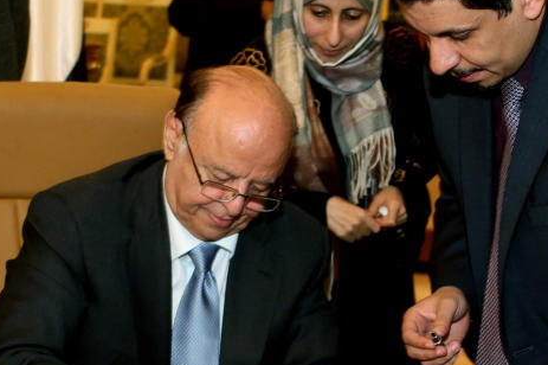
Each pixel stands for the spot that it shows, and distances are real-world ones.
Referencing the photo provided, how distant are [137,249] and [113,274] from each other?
0.06 meters

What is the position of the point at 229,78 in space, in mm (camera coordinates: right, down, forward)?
(-81, -185, 1874)

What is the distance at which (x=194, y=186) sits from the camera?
72.5 inches

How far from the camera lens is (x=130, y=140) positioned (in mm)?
2188

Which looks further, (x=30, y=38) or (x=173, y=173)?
(x=30, y=38)

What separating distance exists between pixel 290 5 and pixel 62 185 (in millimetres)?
975

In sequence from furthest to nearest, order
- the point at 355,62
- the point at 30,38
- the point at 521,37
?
the point at 30,38 → the point at 355,62 → the point at 521,37

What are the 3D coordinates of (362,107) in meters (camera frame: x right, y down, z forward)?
(0.22, -0.19, 2.60)

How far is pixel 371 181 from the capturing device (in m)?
2.60

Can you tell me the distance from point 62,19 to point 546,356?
2295mm

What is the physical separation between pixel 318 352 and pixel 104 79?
561 centimetres

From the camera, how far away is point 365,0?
259 centimetres

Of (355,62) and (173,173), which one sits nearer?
(173,173)

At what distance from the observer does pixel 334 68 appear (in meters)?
2.59

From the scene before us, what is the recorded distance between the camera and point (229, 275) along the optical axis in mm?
1914

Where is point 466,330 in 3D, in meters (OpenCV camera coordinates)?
(0.36, 0.28, 1.98)

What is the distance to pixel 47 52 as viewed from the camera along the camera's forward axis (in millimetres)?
3546

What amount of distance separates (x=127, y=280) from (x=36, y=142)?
0.46 meters

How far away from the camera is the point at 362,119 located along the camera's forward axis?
2590mm

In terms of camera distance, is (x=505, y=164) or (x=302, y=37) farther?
(x=302, y=37)

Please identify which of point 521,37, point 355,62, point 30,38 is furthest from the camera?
point 30,38

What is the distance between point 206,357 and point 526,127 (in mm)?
677

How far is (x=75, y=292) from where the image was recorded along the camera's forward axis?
6.08 ft
